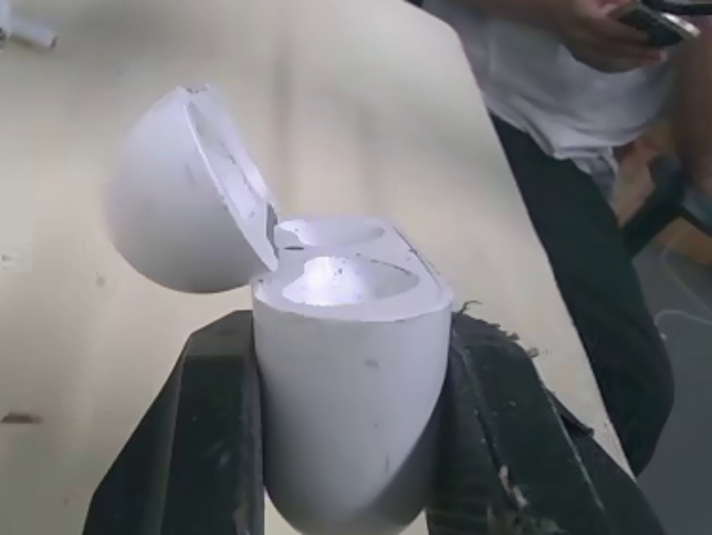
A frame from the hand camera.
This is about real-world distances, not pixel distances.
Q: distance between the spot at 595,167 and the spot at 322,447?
around 1.008 metres
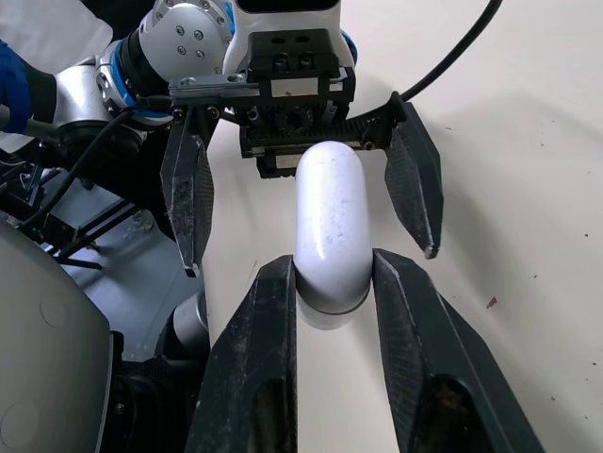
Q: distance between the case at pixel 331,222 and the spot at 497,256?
around 0.123 metres
